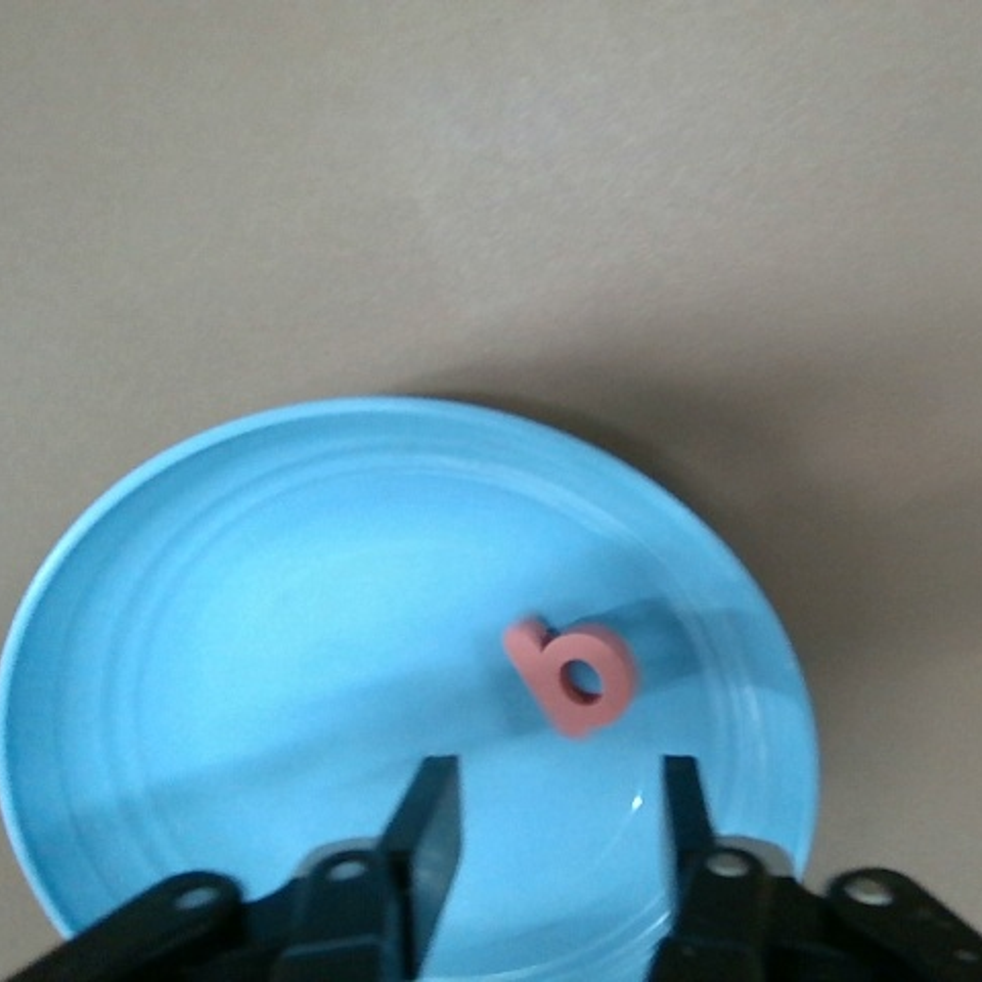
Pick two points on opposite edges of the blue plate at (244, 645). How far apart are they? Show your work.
Actual span ≈ 18.5 cm
Edges: (9, 638), (813, 734)
Span in the image = √((813 − 9)² + (734 − 638)²) = 810 px
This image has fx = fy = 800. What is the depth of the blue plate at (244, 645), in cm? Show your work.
Depth = focal length × actual span ÷ span in the image = 800 × 18.5 ÷ 810 = 18.3 cm
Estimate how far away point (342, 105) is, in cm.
17.7
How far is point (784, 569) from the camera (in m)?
0.207
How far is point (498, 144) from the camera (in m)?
0.179
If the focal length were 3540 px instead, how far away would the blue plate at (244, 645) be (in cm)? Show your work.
Depth = focal length × actual span ÷ span in the image = 3540 × 18.5 ÷ 810 = 80.9 cm
